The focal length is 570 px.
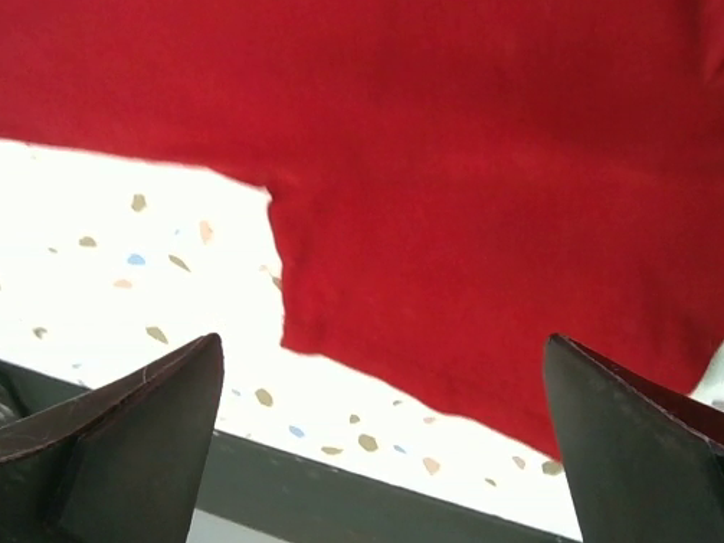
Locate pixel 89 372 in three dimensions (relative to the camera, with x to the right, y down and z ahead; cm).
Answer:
(-19.5, 7.3, 41.3)

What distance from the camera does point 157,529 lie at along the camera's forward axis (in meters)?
0.11

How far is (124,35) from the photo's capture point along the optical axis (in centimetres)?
23.5

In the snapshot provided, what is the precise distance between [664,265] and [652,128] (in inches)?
2.23

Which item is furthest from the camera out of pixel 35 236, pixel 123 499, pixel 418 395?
pixel 35 236

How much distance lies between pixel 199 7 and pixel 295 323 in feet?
0.50

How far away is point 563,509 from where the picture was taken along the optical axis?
0.32m

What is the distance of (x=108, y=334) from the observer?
375 millimetres

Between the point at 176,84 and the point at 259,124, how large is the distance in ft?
0.13

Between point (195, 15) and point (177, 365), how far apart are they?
0.516 feet

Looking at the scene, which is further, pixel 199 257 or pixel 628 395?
pixel 199 257

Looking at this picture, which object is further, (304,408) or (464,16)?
(304,408)

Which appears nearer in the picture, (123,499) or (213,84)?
(123,499)

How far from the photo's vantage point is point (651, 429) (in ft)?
0.28

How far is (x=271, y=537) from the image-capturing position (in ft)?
1.49

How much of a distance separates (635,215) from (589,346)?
67mm

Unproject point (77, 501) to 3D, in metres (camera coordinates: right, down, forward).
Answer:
(-0.040, 0.032, 0.080)

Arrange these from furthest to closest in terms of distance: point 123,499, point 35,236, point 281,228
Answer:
point 35,236
point 281,228
point 123,499

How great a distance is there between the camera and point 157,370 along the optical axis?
11.4cm

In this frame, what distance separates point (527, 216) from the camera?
0.22 m

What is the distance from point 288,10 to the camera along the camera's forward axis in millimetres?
206

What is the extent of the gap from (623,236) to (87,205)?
0.27 meters

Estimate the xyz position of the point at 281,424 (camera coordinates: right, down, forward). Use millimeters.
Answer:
(-52, 99, 367)
